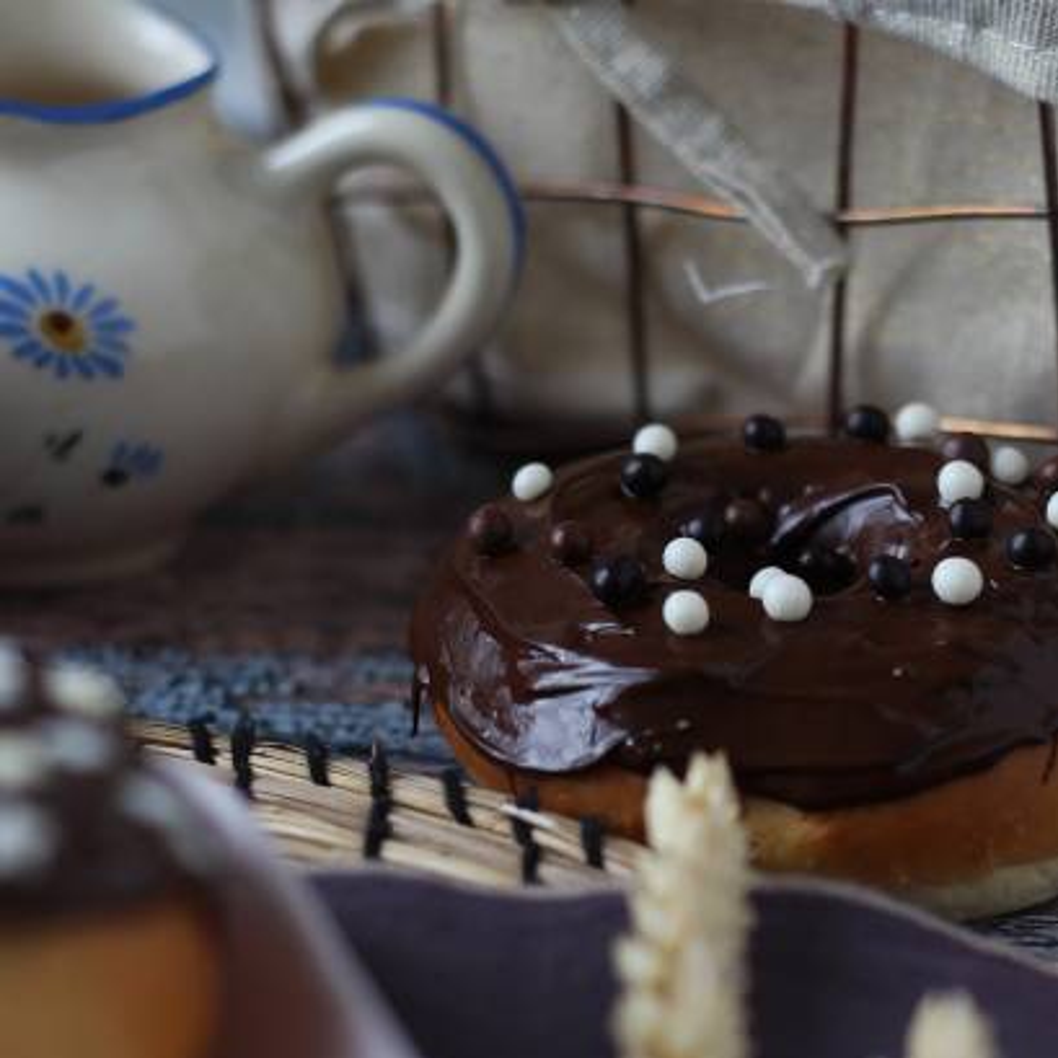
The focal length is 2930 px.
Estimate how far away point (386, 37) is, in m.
0.450
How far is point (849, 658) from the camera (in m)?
0.355
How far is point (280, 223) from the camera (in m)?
0.435
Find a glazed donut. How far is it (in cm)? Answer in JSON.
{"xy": [823, 650], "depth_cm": 35.6}
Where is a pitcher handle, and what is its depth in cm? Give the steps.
Pixel: (472, 262)
Opposite edges: (386, 404), (422, 102)
Size in pixels = sqrt((422 - 386)**2 + (404 - 102)**2) = 304 px
True size ~ 4.5 cm
Distance from the camera = focal length * true size / size in pixels = 2930 * 4.5 / 304 = 43.4 cm
